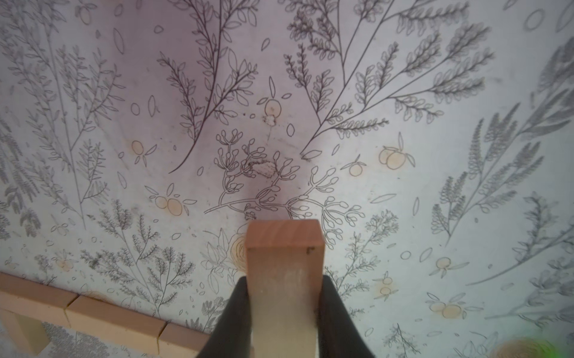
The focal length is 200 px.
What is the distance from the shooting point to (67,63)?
114 millimetres

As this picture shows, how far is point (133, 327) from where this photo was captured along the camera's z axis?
0.604 ft

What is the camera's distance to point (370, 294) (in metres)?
0.145

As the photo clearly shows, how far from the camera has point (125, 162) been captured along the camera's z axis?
13.3cm

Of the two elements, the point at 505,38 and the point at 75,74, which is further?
the point at 75,74

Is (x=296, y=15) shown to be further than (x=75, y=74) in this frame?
No

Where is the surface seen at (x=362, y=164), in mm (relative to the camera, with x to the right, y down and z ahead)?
(44, -6, 111)

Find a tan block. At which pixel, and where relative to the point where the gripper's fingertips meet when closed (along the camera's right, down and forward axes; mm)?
(284, 263), offset (0, -19, -18)

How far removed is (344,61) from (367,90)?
0.017 meters

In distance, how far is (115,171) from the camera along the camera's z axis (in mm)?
137

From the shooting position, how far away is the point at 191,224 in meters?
0.145

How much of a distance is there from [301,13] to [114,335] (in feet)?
0.935

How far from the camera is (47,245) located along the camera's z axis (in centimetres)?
17.7

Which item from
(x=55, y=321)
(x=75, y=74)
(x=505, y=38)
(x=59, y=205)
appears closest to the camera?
(x=505, y=38)

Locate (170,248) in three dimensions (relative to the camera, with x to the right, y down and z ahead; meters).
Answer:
(-0.088, 0.053, 0.157)

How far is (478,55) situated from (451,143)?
0.036 meters

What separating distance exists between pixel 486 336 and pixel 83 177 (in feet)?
1.009

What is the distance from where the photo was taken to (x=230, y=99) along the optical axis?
0.356 ft
